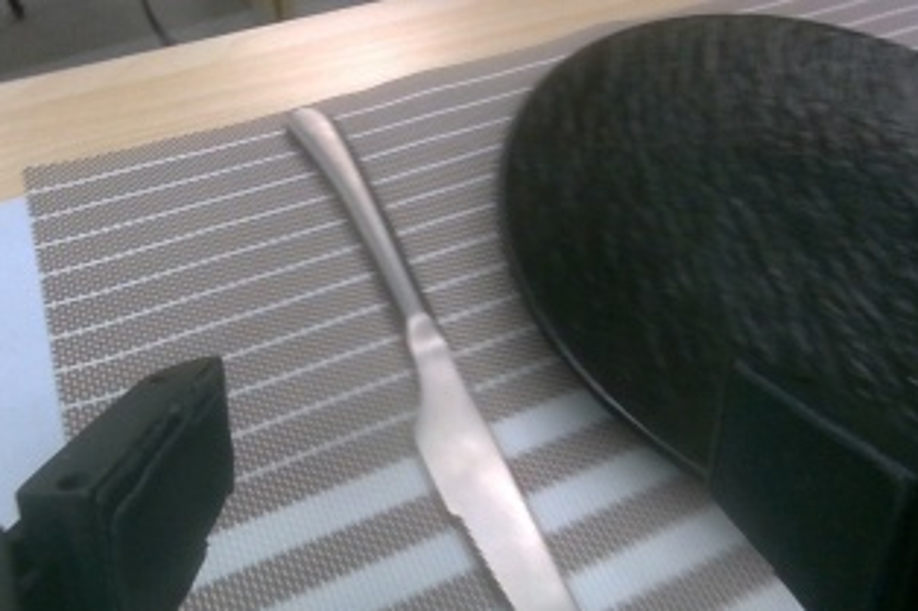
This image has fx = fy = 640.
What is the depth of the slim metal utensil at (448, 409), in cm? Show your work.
Physical size ≈ 1.8 cm
Edges: (416, 426), (471, 398)
Apparent size = √((471 − 416)² + (426 − 398)²) = 62 px
Distance = focal length × physical size / apparent size = 640 × 1.8 / 62 = 18.6 cm
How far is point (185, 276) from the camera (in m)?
0.204
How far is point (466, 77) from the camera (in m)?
0.259
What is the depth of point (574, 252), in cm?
19.4
